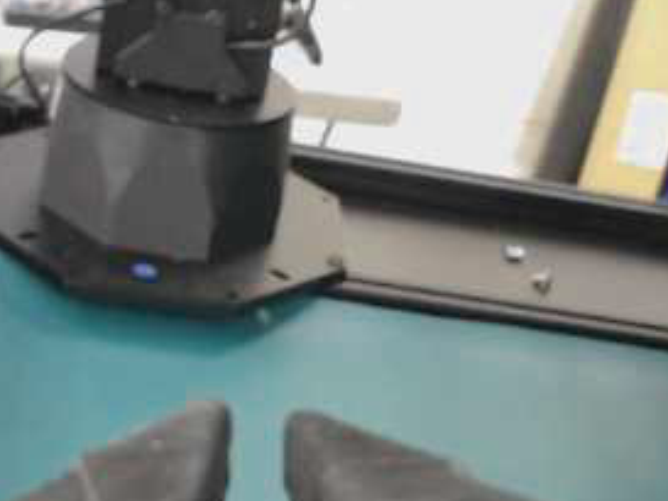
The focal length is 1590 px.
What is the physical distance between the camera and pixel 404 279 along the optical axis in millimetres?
898

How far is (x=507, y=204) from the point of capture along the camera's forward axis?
1.009m

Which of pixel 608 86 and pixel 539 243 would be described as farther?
pixel 608 86

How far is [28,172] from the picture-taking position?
34.14 inches

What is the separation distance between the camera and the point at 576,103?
265.8cm

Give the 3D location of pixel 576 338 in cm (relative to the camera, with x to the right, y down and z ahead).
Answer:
(13.3, 4.9, 88.5)

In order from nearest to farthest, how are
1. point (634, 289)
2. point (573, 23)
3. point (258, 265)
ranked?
1. point (258, 265)
2. point (634, 289)
3. point (573, 23)

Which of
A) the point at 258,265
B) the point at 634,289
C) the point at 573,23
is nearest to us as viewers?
the point at 258,265

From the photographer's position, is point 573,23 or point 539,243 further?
point 573,23

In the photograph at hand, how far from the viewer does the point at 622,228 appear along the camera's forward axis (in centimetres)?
102.1

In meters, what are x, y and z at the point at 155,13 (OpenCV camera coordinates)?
(-0.083, -0.110, 0.743)

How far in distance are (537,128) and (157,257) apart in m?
1.922

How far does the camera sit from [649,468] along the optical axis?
2.540 ft

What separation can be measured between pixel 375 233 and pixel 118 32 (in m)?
0.251

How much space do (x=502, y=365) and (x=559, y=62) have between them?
1855 millimetres

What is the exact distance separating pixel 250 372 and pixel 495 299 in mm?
186

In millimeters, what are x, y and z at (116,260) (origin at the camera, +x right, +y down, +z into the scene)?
(-109, 5, 798)

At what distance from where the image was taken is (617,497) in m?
0.742

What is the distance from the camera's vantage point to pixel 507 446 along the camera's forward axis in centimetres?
76.4

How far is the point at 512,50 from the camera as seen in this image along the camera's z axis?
2.627 metres

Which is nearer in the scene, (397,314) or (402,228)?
(397,314)

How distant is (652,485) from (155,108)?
11.71 inches

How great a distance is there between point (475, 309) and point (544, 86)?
5.936 feet
